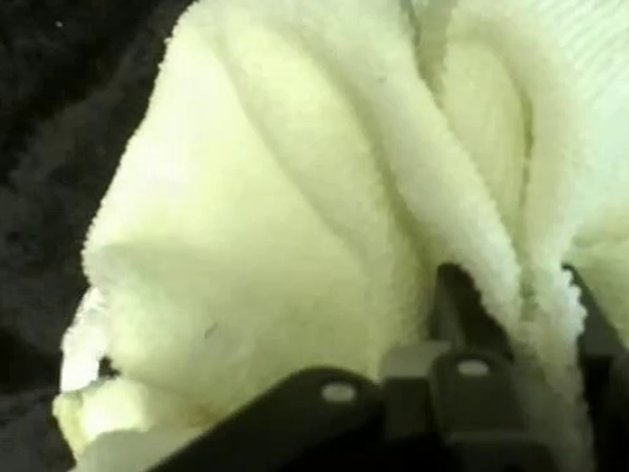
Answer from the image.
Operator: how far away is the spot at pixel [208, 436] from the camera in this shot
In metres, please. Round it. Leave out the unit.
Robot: 0.11
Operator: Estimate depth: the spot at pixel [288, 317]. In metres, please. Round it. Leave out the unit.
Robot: 0.15
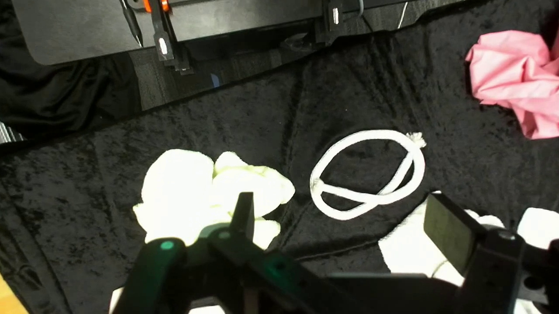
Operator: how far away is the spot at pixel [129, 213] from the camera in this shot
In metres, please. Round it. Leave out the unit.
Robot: 0.49
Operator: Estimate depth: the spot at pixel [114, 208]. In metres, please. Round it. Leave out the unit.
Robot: 0.48
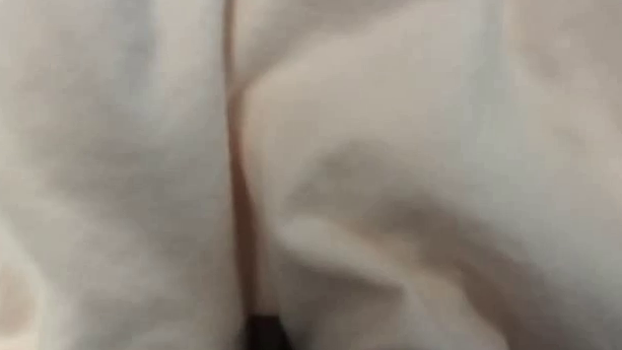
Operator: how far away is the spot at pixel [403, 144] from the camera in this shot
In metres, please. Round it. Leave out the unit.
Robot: 0.13
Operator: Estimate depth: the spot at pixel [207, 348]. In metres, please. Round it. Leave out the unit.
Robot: 0.14
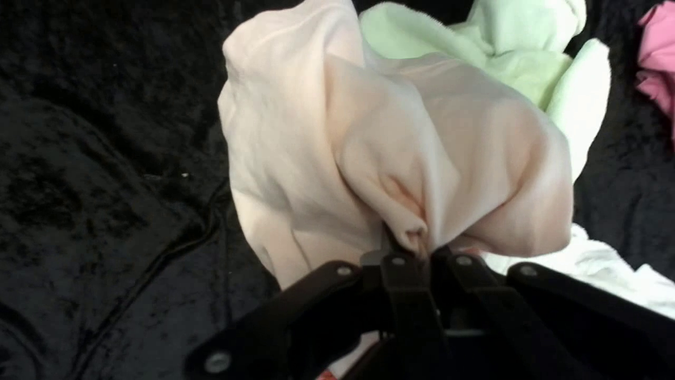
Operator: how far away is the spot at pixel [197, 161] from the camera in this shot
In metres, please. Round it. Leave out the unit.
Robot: 0.38
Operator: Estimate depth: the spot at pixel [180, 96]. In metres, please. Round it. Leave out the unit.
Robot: 0.37
